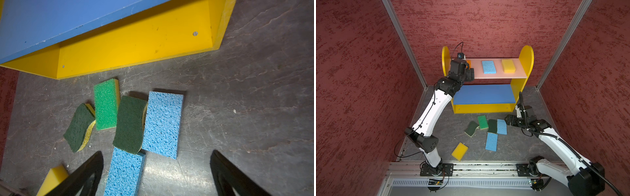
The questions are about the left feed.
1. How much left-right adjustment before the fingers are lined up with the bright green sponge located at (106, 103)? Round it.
left 12 cm
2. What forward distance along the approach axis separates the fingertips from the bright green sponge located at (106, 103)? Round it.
~18 cm
